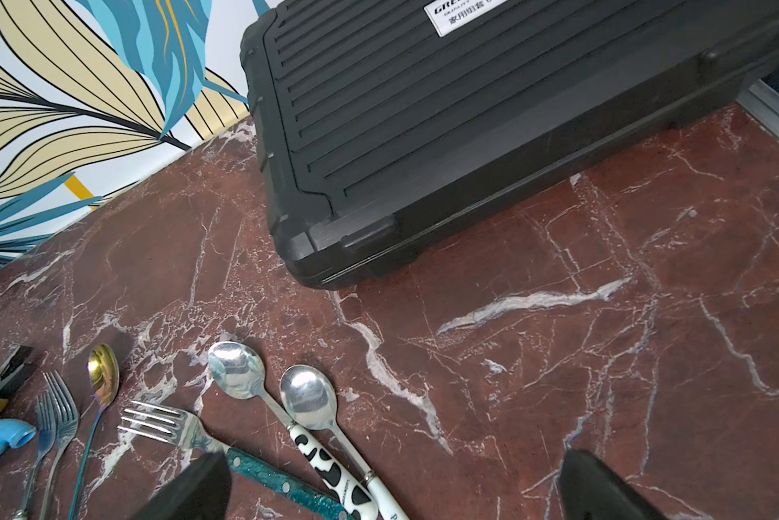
- Reading this photo right to left, which comes first, the white teaspoon at pixel (307,396) or the thin gold-bowled teaspoon at pixel (103,376)?
= the white teaspoon
- Which word wrongly describes where the thin gold-bowled teaspoon at pixel (103,376) is relative to the white teaspoon at pixel (307,396), left or right?
= right
- If this image were split down the middle into two tiles, which tile would hold the cow-patterned teaspoon at pixel (237,368), left or right?
= left
